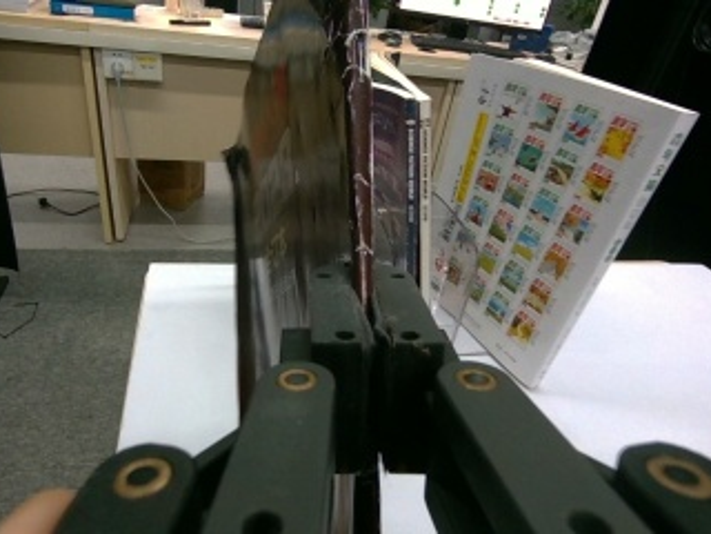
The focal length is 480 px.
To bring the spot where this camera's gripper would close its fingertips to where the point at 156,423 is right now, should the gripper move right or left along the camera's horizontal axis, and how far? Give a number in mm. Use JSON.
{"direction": "left", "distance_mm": 157}

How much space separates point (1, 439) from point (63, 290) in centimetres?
56.3

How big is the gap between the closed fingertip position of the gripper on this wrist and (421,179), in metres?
0.210

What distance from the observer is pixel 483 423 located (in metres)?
0.064

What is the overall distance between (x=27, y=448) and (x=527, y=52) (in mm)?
2136

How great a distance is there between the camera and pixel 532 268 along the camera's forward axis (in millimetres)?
453

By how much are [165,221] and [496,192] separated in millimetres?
1710

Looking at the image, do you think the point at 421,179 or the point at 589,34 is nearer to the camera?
the point at 421,179

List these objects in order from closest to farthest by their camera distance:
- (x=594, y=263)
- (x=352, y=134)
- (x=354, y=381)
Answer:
(x=354, y=381) → (x=352, y=134) → (x=594, y=263)

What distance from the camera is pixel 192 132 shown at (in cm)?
158.9

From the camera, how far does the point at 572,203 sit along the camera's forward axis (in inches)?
16.22

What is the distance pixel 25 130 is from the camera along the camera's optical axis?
144.7cm

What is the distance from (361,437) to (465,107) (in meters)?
0.441

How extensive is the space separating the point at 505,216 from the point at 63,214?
1.889 metres

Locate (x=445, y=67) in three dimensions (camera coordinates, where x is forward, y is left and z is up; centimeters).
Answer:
(167.7, -30.4, 68.1)

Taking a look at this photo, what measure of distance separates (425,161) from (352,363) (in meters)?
0.244

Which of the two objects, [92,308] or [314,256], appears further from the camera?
[92,308]

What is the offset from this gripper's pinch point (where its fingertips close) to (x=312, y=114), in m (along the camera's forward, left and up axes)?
(0.026, 0.013, 0.052)

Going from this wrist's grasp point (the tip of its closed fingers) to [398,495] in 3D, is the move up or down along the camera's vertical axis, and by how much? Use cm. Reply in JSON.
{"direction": "down", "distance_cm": 16.0}

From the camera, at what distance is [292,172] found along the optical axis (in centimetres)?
16.8

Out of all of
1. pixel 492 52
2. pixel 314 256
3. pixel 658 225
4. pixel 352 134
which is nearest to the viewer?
pixel 352 134

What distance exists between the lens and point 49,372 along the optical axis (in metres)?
1.178

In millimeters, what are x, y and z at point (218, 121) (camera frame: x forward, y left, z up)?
(1593, 463, 491)

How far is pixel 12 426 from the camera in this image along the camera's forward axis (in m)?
1.034

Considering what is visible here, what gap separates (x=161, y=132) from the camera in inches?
61.53

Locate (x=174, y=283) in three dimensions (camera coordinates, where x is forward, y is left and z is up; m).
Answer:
(0.521, 0.202, -0.019)

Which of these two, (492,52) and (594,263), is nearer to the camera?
(594,263)
